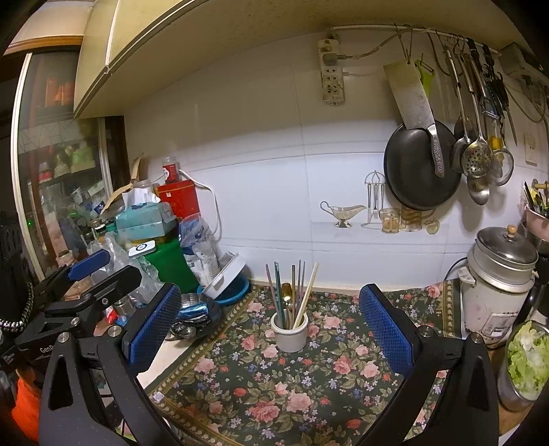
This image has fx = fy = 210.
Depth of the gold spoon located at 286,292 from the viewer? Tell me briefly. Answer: It's 53.7 centimeters away.
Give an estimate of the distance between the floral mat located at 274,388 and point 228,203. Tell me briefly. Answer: About 59.0 centimeters.
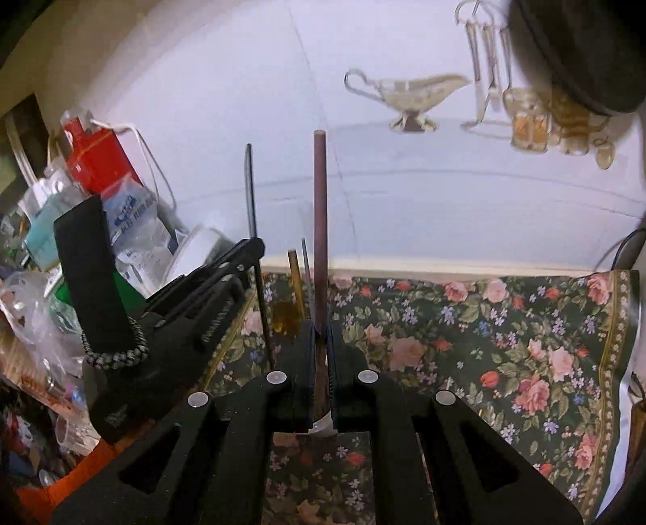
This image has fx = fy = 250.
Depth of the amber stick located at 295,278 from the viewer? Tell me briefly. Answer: It's 24.2 centimeters away.
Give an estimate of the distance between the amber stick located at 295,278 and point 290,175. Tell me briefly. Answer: About 16.3 centimeters.
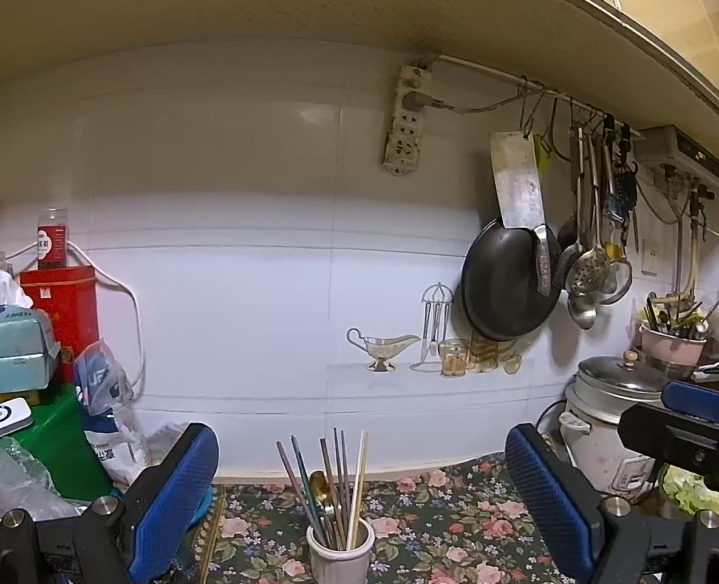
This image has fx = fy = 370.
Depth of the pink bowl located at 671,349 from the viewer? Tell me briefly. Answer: It's 62.7 centimeters away.
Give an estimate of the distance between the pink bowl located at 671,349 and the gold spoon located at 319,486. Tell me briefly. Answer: About 80.6 centimeters.
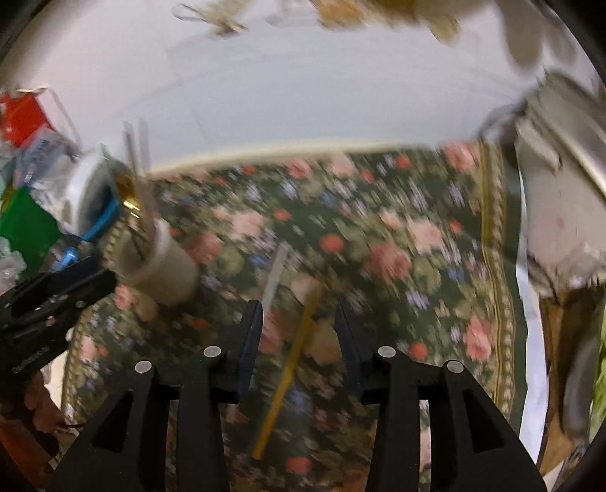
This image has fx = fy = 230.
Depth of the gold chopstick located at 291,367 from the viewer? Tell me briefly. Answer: It's 23.2 centimeters away.
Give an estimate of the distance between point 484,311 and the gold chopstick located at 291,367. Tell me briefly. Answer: About 25.0 centimeters.
